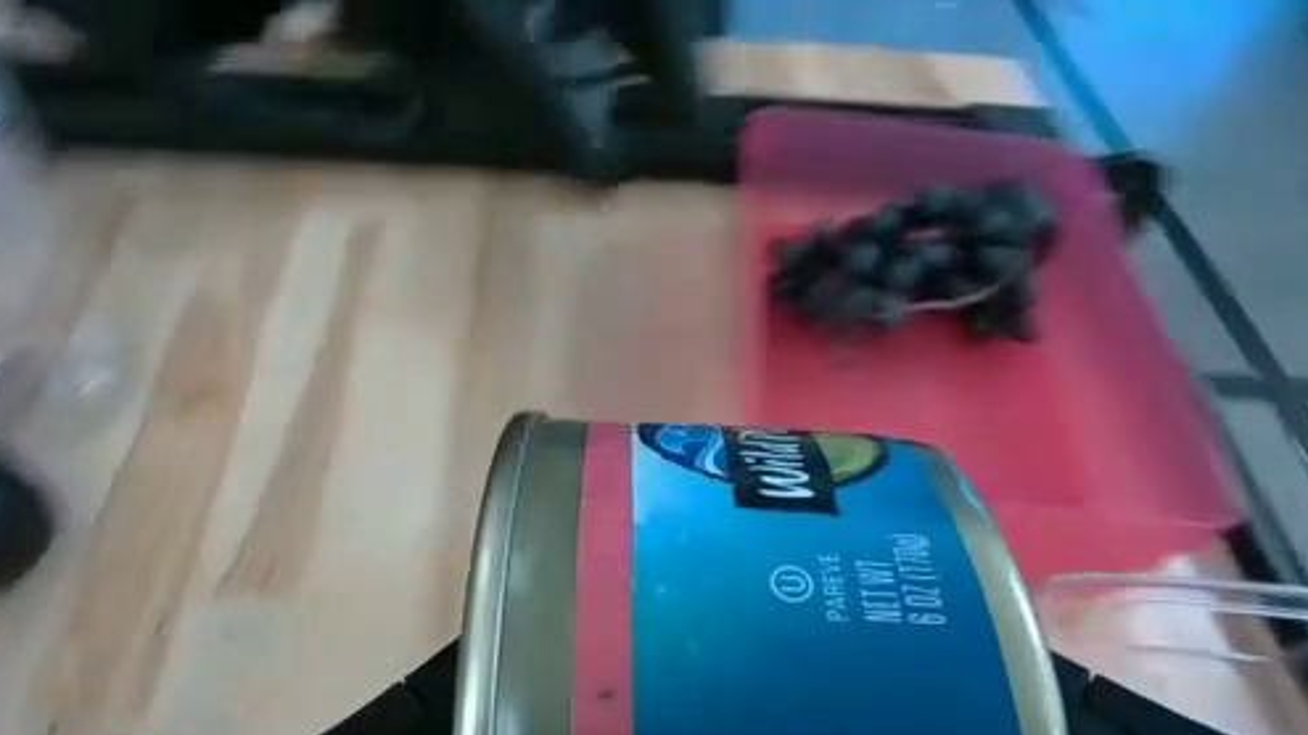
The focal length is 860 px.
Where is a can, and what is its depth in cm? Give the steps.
Pixel: (762, 717)
Edges: (461, 683), (1055, 683)
Apparent size = 1055 - 461 = 594 px
Physical size ≈ 4.2 cm
Distance from the camera = focal length · physical size / apparent size = 860 · 4.2 / 594 = 6.1 cm
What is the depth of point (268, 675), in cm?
31.3
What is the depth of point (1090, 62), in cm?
255.7
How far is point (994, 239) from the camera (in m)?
0.436
